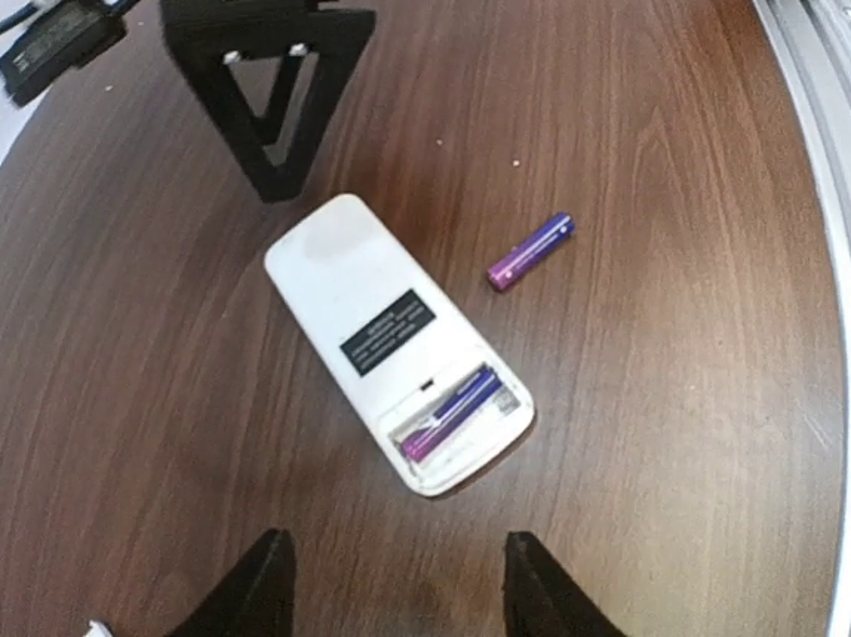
**Question:** The dark label located at x=405, y=317, length end to end? Reply in plain English.
**Answer:** It's about 0.035 m long.

